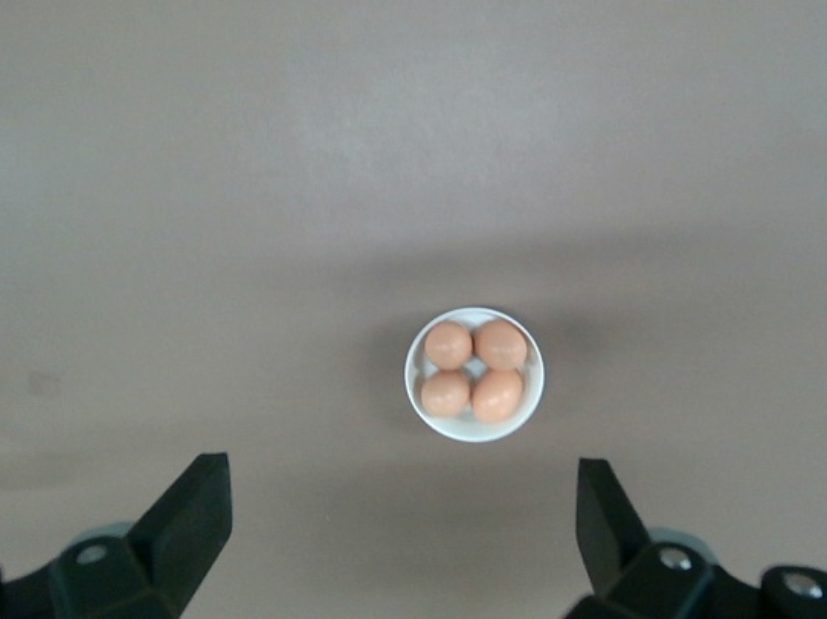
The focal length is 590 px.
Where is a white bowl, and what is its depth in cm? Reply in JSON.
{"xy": [463, 427], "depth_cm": 52.2}
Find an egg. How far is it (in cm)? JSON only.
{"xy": [496, 397], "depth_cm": 50.9}
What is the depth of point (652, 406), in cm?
56.0
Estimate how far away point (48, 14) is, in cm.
52.1
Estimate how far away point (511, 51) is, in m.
0.519
